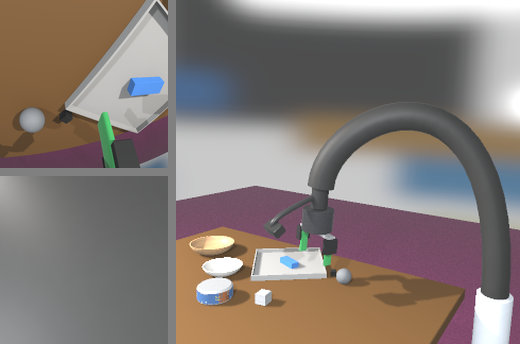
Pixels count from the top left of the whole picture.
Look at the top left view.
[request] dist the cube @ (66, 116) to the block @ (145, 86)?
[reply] Close to 14.1 cm.
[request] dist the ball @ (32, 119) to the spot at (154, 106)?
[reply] Close to 25.6 cm.
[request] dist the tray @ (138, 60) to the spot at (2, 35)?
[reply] Close to 19.4 cm.
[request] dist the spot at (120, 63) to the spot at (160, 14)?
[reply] Close to 9.5 cm.
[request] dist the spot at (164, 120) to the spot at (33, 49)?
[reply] Close to 278.3 cm.
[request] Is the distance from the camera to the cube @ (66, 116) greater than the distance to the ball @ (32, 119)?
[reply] yes
